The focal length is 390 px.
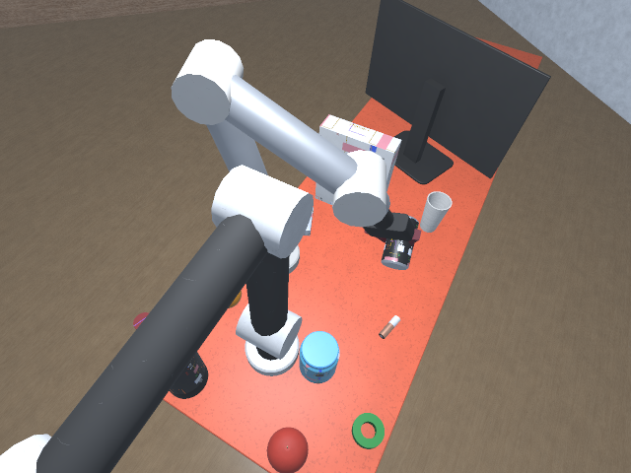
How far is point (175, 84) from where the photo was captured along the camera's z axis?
584mm

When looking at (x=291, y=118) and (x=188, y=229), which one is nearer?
(x=291, y=118)

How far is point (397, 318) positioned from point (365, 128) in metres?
0.476

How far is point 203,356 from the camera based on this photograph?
886 millimetres

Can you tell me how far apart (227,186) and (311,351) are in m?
0.440

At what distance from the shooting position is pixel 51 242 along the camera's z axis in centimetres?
200.0

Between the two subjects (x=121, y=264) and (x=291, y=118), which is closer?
(x=291, y=118)

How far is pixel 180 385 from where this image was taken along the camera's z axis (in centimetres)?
75.5

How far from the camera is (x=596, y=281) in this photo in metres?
2.004

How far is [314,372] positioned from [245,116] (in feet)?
1.696

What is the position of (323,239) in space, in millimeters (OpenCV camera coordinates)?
(24, 10, 1091)

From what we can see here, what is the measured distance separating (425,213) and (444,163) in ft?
0.987

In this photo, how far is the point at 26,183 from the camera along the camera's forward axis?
222.6cm

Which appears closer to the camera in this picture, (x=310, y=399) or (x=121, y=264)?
(x=310, y=399)

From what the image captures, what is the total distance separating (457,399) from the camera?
163.2 centimetres

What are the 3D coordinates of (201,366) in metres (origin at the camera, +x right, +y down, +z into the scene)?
(-0.235, 0.268, 0.798)

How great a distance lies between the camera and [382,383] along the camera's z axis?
0.867 meters
